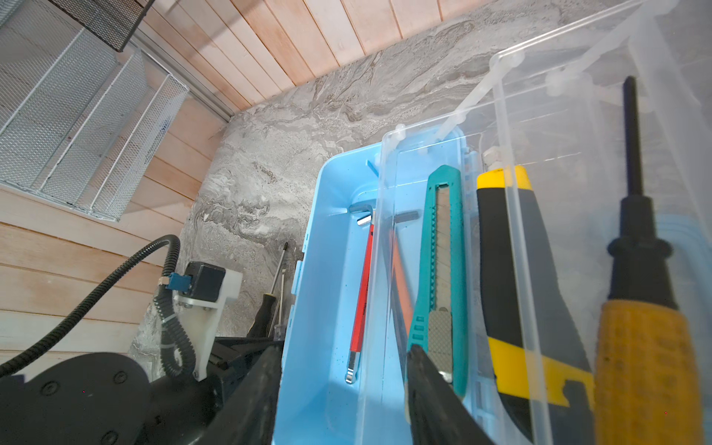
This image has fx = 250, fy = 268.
Can you see a blue box? Write 1 for yes and 0 for no. 1
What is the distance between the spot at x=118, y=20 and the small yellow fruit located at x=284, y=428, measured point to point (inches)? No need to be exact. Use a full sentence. I don't see the small yellow fruit anywhere in the frame.
Give the depth of the spot at x=52, y=376 relative to the camera. Give it in inches. No need to be exact. Use a full sentence. Looking through the camera, the spot at x=52, y=376 is about 5 in away.
